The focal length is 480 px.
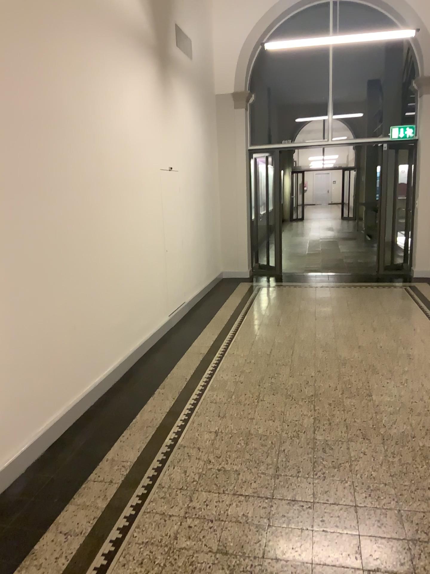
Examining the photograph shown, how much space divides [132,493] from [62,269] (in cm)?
146

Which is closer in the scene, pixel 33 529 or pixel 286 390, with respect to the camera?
pixel 33 529

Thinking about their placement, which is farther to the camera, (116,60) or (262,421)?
(116,60)

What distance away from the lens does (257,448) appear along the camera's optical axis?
281cm

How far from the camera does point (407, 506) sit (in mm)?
2260

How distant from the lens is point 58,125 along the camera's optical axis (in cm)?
305

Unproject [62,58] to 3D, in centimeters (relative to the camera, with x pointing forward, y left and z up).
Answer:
(310, 98, 144)

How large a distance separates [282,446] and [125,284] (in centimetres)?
204

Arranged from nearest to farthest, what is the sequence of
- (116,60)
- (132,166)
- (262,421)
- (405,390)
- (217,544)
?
(217,544) → (262,421) → (405,390) → (116,60) → (132,166)

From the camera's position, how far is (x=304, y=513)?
2242 millimetres

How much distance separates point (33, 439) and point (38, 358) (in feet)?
1.51

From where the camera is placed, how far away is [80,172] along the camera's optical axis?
11.0ft

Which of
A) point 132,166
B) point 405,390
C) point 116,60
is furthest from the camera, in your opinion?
point 132,166

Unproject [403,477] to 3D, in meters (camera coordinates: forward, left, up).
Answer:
(2.48, -0.98, -1.02)

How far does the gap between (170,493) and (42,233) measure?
5.42 ft

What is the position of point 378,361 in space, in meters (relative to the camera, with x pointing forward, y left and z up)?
(4.10, -1.41, -0.69)

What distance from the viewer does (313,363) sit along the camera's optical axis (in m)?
4.11

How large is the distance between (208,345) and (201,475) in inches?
83.8

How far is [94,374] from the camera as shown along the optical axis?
11.8 feet

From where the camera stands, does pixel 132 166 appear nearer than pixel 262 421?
No

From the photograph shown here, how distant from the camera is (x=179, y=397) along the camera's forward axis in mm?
3543

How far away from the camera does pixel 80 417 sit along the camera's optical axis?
10.8 feet

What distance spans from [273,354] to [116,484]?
215cm
